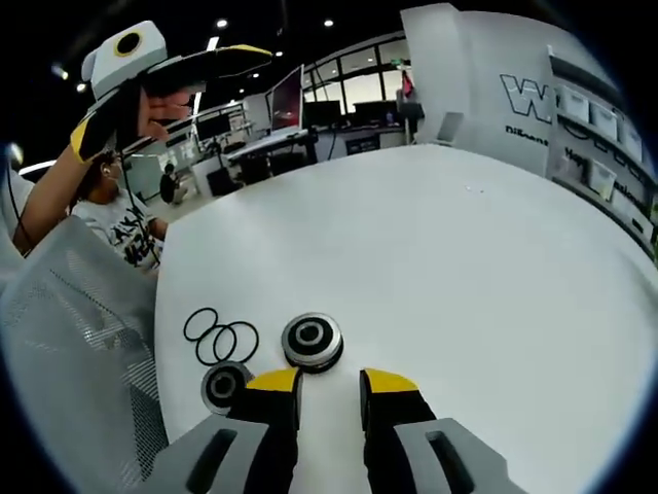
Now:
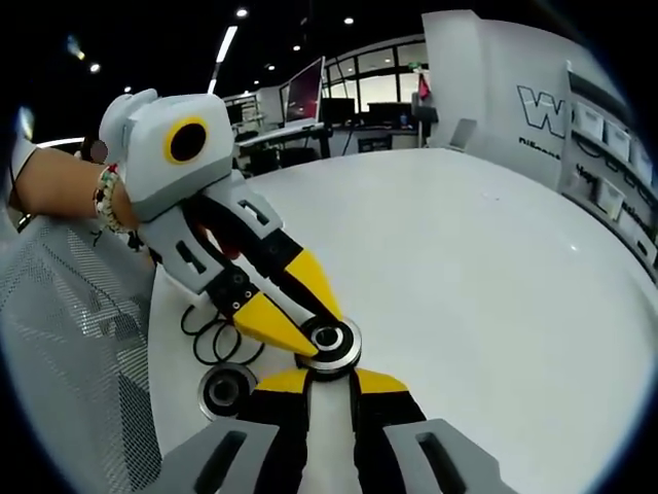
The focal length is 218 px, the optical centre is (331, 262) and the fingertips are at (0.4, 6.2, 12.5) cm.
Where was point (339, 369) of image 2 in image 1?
[323, 361]
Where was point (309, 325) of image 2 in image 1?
[296, 323]
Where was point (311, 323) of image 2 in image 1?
[297, 321]
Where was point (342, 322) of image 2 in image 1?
[325, 319]
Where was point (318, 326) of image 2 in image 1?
[303, 324]
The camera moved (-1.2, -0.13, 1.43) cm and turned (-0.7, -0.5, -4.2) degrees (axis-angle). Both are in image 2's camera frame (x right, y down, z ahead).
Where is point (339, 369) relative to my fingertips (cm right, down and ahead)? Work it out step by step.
Match in image 1: (323, 361)
Lens distortion: too large to triangulate
Depth ≈ 11.3 cm
Right of the camera ≈ 0.5 cm
Down from the camera ≈ 6.0 cm
From the fingertips = (right, down, depth) − fingertips = (0.5, 6.0, 11.3) − (0.4, 6.2, 12.5) = (0.1, -0.2, -1.2) cm
If I closed now, would that point be between the fingertips? yes
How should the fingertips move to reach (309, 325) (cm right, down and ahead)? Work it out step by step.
Match in image 1: (296, 323)
Lens distortion: too large to triangulate
Depth ≈ 13.3 cm
Right of the camera ≈ -1.4 cm
Down from the camera ≈ 4.0 cm
From the fingertips = (right, down, depth) − fingertips = (-1.4, 4.0, 13.3) − (0.4, 6.2, 12.5) = (-1.8, -2.2, 0.8) cm
If I closed now, would that point be between the fingertips? no
